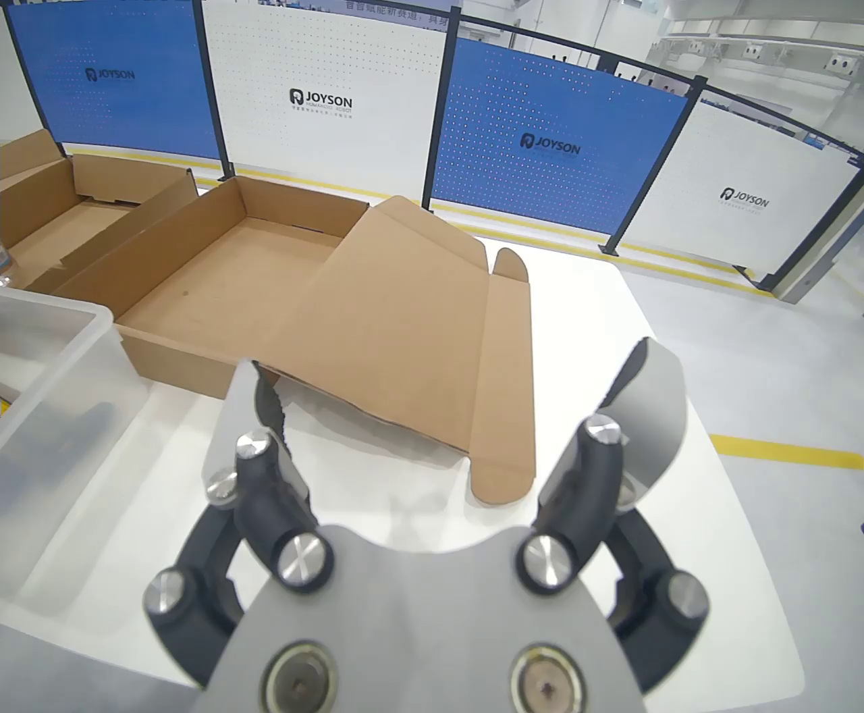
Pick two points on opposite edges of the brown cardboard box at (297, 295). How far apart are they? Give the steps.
True size ≈ 48.4 cm
Edges: (136, 235), (532, 382)
Apparent size = √((532 - 136)² + (382 - 235)²) = 422 px
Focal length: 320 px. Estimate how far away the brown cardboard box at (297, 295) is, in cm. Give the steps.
Depth = focal length × true size / apparent size = 320 × 48.4 / 422 = 36.7 cm
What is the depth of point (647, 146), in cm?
199.3
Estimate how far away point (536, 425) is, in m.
0.336
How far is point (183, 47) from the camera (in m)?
1.791
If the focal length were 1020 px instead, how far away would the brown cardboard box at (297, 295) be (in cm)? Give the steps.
Depth = focal length × true size / apparent size = 1020 × 48.4 / 422 = 117.0 cm
